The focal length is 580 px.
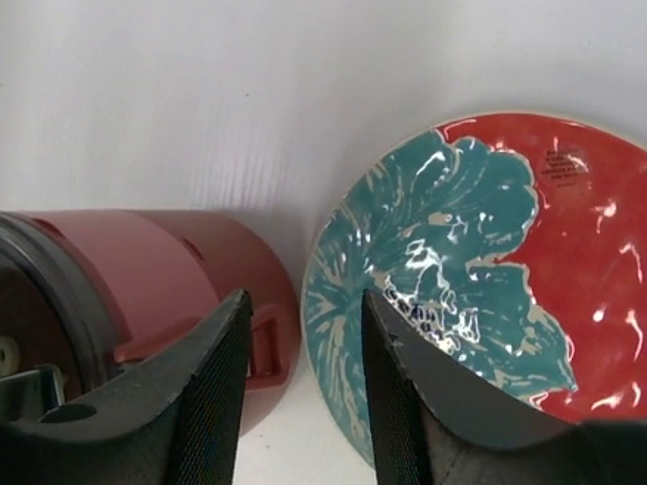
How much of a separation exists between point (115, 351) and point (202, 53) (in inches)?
9.39

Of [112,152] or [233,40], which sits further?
[112,152]

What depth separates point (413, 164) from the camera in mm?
303

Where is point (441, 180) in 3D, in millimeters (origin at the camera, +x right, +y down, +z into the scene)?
(62, -33, 304)

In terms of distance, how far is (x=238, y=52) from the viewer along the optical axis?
1.180 ft

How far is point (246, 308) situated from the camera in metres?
0.146

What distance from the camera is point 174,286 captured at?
0.776 feet

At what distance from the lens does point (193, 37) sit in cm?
37.0

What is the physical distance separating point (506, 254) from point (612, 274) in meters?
0.050

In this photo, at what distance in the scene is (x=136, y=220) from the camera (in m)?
0.267

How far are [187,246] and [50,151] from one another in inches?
8.59

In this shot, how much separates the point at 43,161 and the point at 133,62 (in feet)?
0.348

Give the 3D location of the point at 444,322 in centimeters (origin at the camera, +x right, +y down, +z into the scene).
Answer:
(6.5, 4.3, 31.5)

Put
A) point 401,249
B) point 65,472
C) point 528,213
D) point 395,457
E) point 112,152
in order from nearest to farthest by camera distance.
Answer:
point 65,472, point 395,457, point 528,213, point 401,249, point 112,152

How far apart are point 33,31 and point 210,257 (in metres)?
0.273

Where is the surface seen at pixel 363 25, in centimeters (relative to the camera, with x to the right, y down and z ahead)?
(2.3, -12.6, 32.9)

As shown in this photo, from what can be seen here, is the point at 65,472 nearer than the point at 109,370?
Yes

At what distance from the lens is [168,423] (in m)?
0.070

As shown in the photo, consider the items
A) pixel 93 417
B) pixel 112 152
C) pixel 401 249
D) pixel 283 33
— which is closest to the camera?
pixel 93 417

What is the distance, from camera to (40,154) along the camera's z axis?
424 millimetres

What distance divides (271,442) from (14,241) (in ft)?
0.742

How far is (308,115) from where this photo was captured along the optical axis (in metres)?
0.345

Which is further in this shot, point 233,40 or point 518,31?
point 233,40
